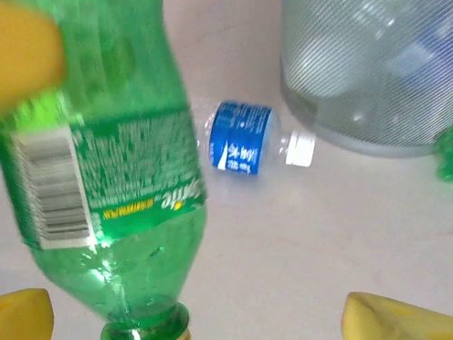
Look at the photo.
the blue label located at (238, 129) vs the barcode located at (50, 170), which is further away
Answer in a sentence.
The blue label is deeper.

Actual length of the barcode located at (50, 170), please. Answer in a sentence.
It comes to about 1.2 in.

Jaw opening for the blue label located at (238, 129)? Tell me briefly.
The blue label located at (238, 129): about 1.8 in.

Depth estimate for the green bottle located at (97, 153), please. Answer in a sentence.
I'd say 3.5 in.

